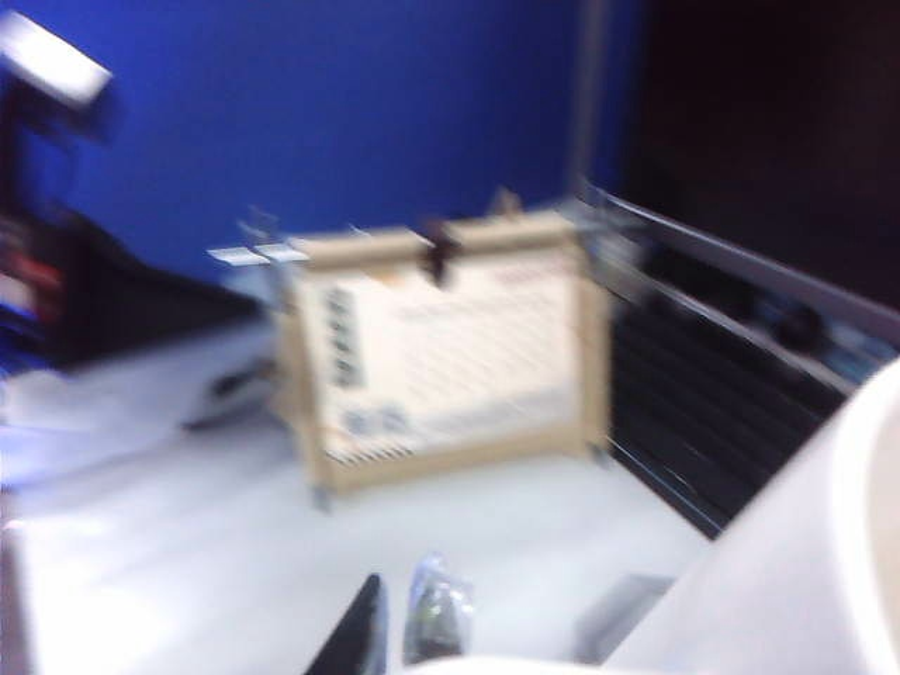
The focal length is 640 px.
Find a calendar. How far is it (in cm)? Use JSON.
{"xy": [450, 352], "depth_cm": 39.4}
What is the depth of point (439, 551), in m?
0.38
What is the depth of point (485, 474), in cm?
43.2
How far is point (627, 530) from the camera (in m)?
0.40
